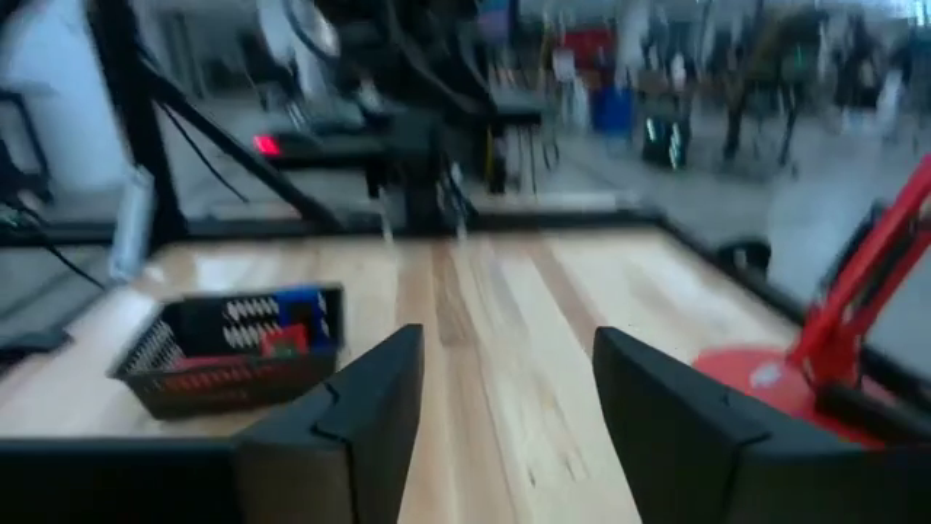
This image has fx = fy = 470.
[request] How much farther forward along the gripper's axis is the basket at pixel x=214, y=329 than the fingertips, in centimeters? No need to be exact. Spell it out.
[reply] twenty-six centimetres
[request] Can you confirm the basket at pixel x=214, y=329 lies to the right of the end effector? True or false?
[reply] false
